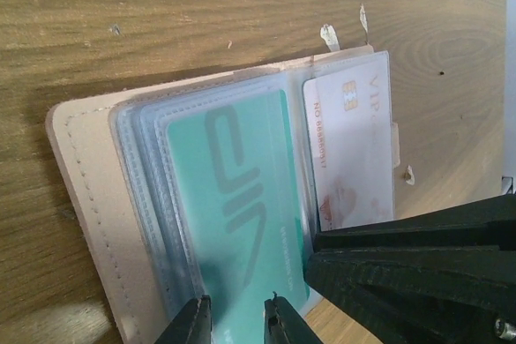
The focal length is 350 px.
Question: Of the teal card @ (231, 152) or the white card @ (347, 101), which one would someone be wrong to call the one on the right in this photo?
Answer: the teal card

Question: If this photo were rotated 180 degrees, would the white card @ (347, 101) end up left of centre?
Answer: yes

